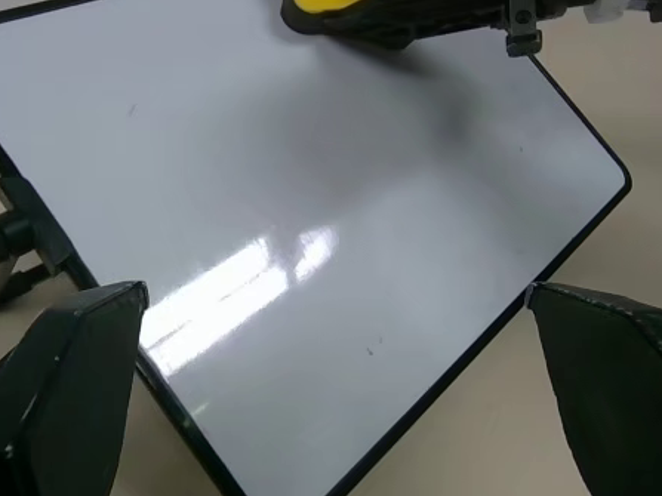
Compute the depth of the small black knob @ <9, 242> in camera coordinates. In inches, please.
Somewhere near 6.1 in.
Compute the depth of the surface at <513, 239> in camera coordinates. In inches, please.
Somewhere near 10.4 in.
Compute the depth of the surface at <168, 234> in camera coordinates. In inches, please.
Somewhere near 7.3 in.
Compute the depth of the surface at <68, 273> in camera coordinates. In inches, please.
Somewhere near 6.6 in.
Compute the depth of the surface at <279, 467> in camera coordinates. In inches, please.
Somewhere near 6.9 in.
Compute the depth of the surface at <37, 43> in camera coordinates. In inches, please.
Somewhere near 7.5 in.
